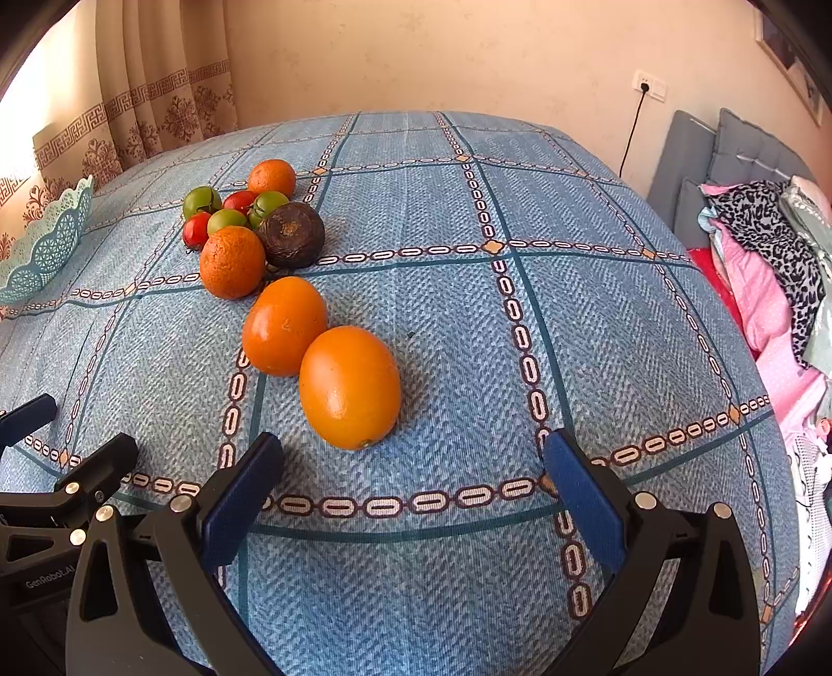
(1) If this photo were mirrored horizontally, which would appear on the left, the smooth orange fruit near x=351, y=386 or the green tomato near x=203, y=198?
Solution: The smooth orange fruit.
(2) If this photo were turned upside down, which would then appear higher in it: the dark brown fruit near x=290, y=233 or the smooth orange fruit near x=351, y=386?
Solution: The smooth orange fruit.
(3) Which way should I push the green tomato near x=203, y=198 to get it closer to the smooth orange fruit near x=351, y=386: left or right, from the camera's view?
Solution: Right.
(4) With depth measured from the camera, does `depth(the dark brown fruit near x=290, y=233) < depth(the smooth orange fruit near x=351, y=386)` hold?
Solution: No.
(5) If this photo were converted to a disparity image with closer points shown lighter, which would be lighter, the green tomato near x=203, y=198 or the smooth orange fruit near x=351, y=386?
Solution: The smooth orange fruit.
